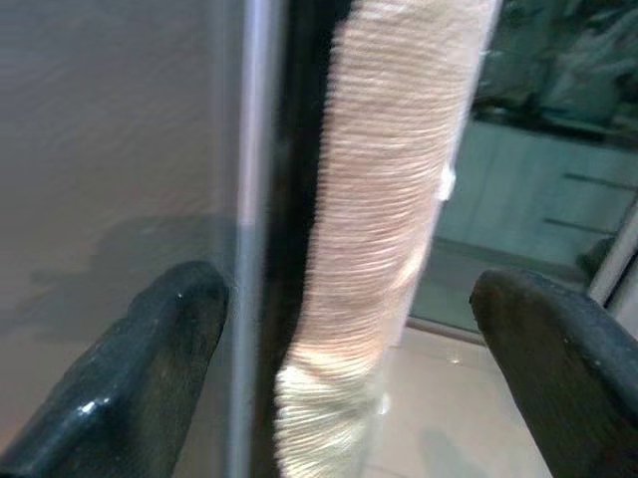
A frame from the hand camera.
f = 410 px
From where the picture was taken, pixel <430, 191> is about 10.4 cm away.
Pixel <268, 35> is at a depth of 8.4 cm.
A straight line from pixel <430, 191> to pixel <183, 317> would be 6.6 cm long.
Seen from the camera, of pixel <141, 371> and pixel <32, 134> the further one is pixel <32, 134>.
